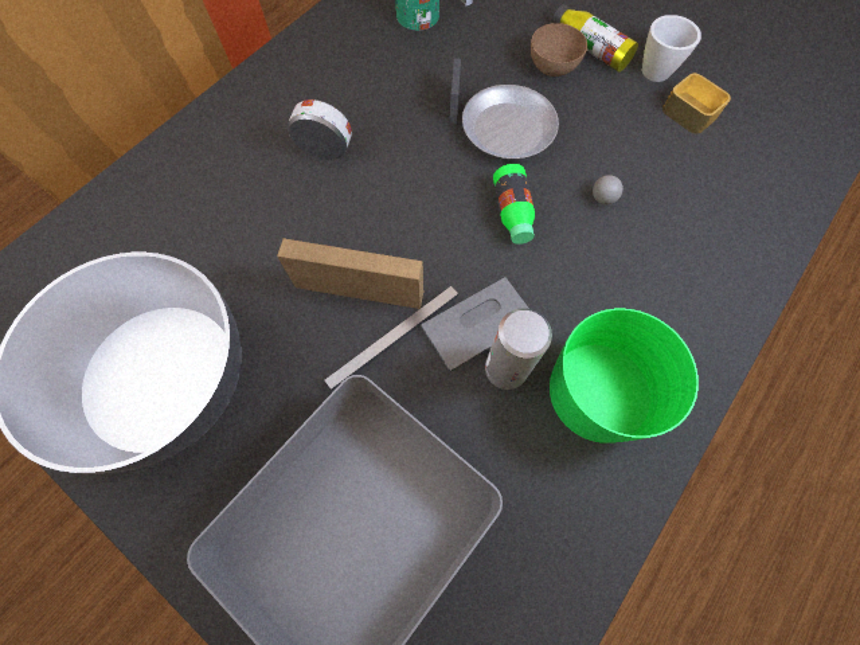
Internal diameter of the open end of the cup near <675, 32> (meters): 0.065
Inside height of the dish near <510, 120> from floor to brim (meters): 0.017
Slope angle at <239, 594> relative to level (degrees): 90
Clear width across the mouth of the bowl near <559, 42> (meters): 0.084
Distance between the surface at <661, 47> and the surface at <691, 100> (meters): 0.099
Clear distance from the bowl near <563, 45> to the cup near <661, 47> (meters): 0.090
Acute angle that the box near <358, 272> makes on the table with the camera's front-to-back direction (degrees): 79
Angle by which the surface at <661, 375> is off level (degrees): 84
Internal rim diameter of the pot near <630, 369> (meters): 0.135
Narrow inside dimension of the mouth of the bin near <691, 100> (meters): 0.055
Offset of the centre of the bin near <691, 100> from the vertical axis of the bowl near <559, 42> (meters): 0.227
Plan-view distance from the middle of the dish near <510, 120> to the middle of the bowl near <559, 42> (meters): 0.156
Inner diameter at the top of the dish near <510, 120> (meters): 0.140
